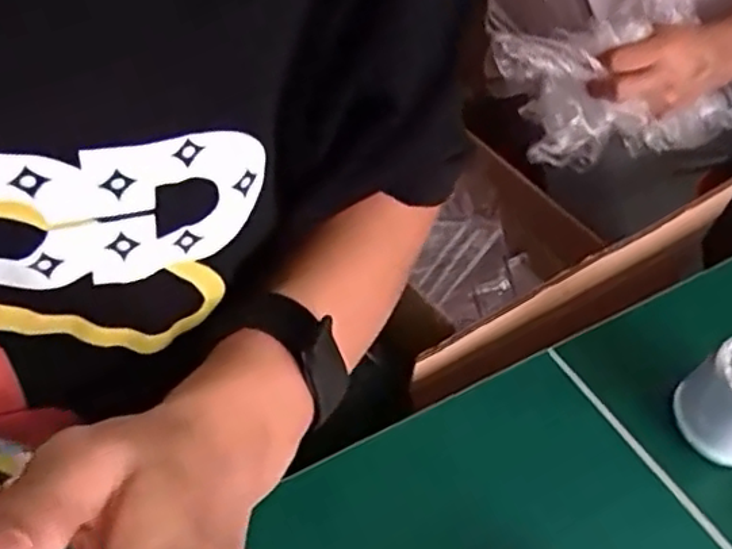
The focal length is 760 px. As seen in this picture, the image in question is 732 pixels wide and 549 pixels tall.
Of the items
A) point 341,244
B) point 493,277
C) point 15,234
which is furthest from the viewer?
point 493,277

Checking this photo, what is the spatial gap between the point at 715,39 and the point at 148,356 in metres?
0.62

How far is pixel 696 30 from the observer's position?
0.72 m

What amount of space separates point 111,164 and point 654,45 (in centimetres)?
58.3

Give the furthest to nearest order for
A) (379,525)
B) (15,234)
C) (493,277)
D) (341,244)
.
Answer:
(493,277) > (379,525) > (341,244) > (15,234)

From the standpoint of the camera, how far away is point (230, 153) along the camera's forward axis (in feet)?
0.89

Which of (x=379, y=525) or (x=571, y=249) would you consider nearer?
(x=379, y=525)

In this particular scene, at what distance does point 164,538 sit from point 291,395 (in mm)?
104

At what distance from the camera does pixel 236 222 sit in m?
0.30

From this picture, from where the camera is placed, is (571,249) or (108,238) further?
(571,249)

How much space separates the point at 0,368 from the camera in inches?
11.69

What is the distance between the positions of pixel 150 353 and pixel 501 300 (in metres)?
0.55

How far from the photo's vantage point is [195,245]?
0.964 feet

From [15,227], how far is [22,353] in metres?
0.07

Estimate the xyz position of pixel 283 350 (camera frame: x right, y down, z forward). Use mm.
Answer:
(-34, 32, 314)

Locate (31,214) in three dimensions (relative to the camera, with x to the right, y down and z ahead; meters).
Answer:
(-0.109, -0.020, 0.250)

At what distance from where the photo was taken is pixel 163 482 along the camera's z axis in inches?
9.11

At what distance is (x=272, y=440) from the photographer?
29.9 centimetres

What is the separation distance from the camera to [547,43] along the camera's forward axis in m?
0.69

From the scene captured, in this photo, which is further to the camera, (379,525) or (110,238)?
(379,525)

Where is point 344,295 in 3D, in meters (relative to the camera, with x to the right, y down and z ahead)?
(-0.011, 0.010, 0.377)

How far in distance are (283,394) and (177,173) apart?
0.331 ft

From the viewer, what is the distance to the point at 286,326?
32.4cm
